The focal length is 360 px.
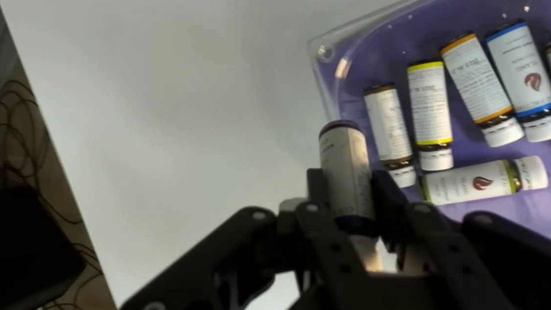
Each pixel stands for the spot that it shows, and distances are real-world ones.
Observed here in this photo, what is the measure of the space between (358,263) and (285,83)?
0.244m

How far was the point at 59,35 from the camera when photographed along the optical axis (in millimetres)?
429

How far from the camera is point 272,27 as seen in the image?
316 millimetres

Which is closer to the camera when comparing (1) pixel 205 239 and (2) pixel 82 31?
(1) pixel 205 239

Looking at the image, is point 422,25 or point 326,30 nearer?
point 422,25

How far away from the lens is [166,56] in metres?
0.368

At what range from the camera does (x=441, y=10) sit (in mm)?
258

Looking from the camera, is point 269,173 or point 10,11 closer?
point 269,173

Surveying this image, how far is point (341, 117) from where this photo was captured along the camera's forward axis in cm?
30.0

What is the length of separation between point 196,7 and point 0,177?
1.942 m

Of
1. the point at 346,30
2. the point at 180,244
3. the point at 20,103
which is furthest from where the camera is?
the point at 20,103

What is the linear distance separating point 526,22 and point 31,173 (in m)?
1.957

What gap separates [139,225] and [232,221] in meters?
0.340

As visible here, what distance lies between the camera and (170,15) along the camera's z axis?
1.179ft

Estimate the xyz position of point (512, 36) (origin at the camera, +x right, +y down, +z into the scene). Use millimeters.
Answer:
(149, -75, 224)

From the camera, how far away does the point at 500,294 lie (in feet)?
0.257

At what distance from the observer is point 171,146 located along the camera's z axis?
1.257 feet

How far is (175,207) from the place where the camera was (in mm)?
394

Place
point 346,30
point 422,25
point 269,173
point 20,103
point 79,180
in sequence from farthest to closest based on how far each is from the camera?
point 20,103 → point 79,180 → point 269,173 → point 346,30 → point 422,25

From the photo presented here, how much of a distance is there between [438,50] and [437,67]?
0.085 feet

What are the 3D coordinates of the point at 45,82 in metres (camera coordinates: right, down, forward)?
(-0.283, -0.089, 0.451)

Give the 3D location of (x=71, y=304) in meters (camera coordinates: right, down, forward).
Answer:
(-0.993, 0.731, 1.792)

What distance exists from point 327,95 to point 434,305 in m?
0.234
